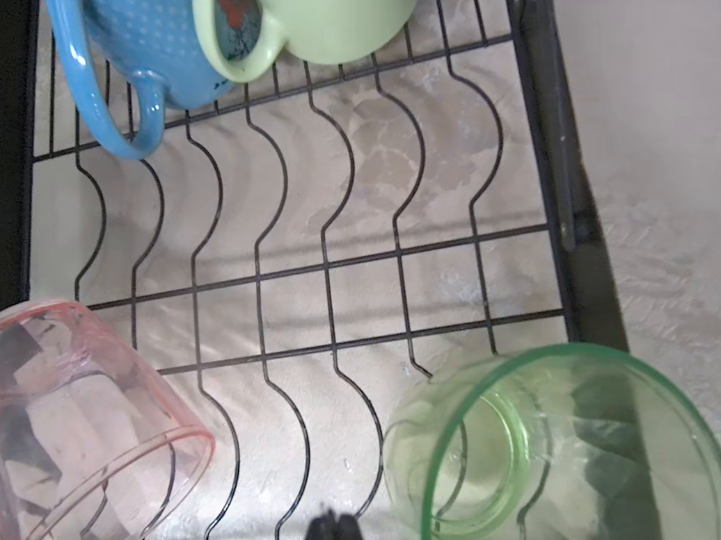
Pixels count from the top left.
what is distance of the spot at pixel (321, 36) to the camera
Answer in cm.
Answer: About 22.8 centimeters.
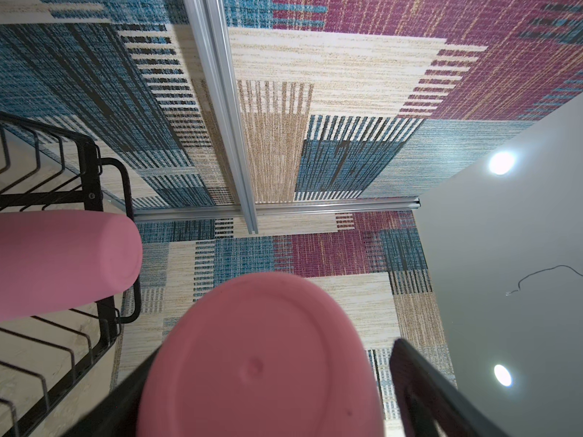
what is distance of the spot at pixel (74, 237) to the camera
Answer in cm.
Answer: About 16.9 centimeters.
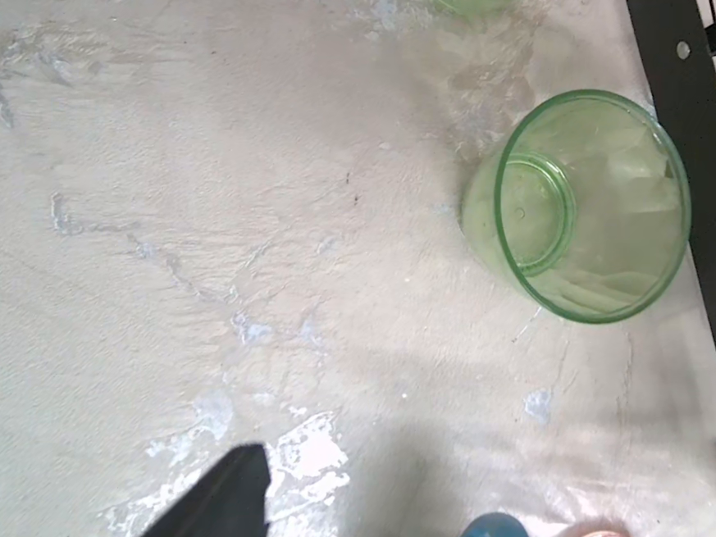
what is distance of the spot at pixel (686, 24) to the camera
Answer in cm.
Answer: About 22.0 centimeters.
